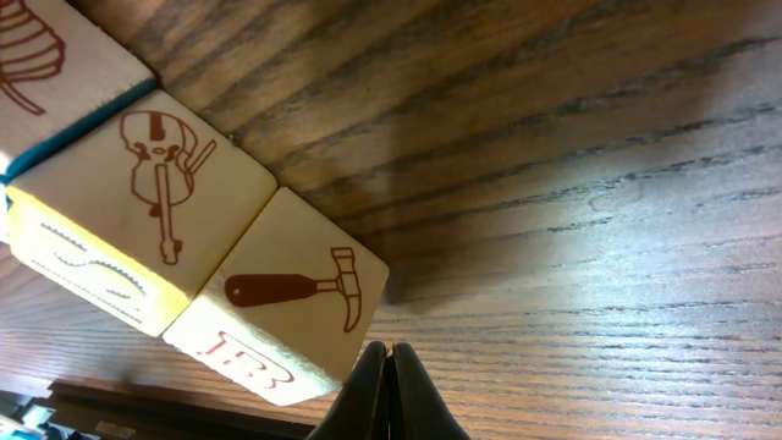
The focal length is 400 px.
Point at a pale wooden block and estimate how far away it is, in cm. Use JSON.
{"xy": [273, 325], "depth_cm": 7.2}
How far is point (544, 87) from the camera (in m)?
0.054
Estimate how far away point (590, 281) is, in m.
0.076
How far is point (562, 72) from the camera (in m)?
0.052
